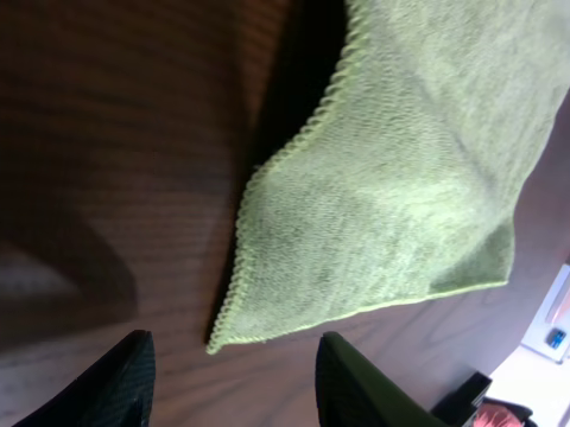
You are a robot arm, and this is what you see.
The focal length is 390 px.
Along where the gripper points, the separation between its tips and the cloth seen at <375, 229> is 7.3 centimeters.
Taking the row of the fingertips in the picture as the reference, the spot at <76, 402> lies below it.
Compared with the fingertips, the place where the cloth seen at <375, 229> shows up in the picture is higher.
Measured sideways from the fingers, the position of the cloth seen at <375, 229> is 6.2 centimeters right.
